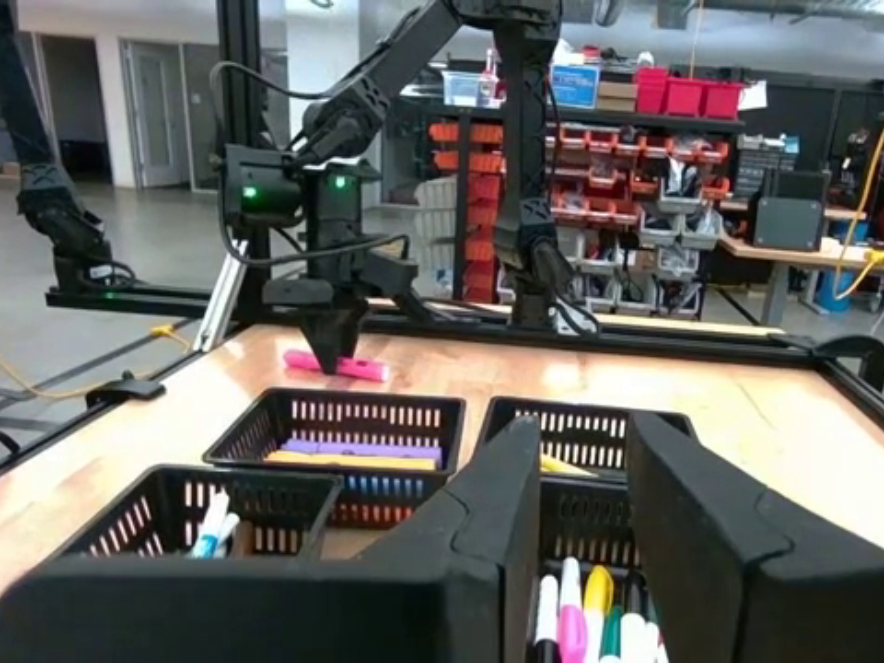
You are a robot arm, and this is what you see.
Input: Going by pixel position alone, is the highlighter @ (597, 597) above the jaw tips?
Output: No.
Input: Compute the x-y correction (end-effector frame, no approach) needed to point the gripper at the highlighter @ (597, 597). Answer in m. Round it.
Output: Right by 0.03 metres and down by 0.19 metres.
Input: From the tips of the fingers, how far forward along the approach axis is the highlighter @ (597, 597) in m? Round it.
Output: Approximately 0.16 metres.
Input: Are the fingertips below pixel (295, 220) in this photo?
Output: Yes.
